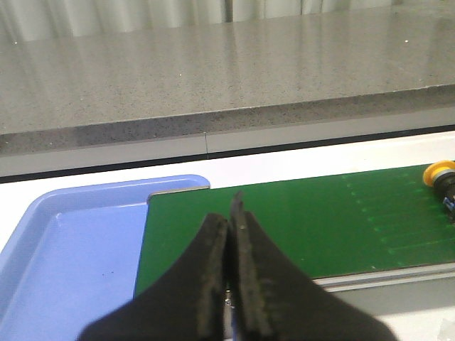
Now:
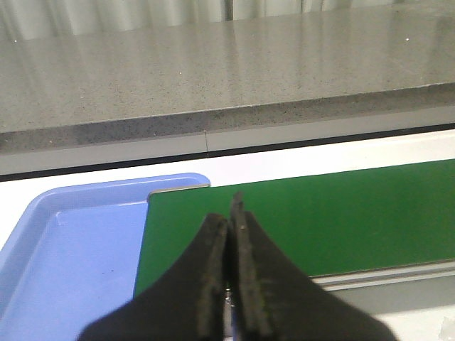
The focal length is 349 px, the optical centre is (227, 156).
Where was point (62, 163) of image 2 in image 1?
[62, 164]
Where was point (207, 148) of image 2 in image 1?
[207, 150]
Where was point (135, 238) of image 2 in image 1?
[135, 239]
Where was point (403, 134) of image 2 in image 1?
[403, 136]
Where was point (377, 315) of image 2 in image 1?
[378, 316]
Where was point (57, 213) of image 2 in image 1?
[57, 215]
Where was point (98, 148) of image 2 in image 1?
[98, 149]
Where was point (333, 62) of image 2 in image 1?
[333, 63]
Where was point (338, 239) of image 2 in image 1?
[338, 240]
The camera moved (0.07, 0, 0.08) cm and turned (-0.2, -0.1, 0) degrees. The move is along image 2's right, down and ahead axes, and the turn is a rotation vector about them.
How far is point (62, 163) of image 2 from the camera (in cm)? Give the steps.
In image 1: (62, 164)
Lens distortion: small
Without the rotation = (62, 164) rotated by (0.2, 0.1, 0) degrees = (63, 163)
Parallax in x = 63 - 62 = 1 px, too small to triangulate
Estimated depth ≈ 59.6 cm
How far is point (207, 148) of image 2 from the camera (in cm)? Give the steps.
In image 1: (207, 150)
Lens distortion: small
Without the rotation = (207, 150) rotated by (0.2, 0.1, 0) degrees = (208, 149)
Parallax in x = 208 - 207 = 1 px, too small to triangulate
Estimated depth ≈ 61.0 cm
